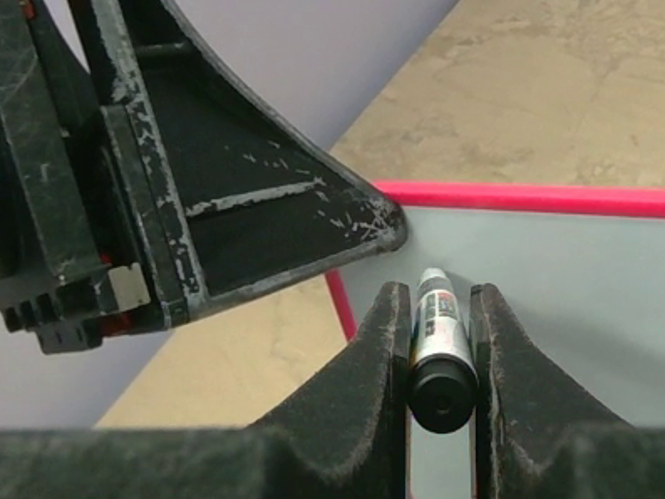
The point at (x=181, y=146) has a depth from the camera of 18.0 centimetres.
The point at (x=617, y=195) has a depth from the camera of 17.9 centimetres.
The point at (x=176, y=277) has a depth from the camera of 16.1 centimetres.
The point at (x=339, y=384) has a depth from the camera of 9.4 centimetres.
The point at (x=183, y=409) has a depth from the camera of 59.7 centimetres.
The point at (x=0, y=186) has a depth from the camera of 16.3 centimetres.
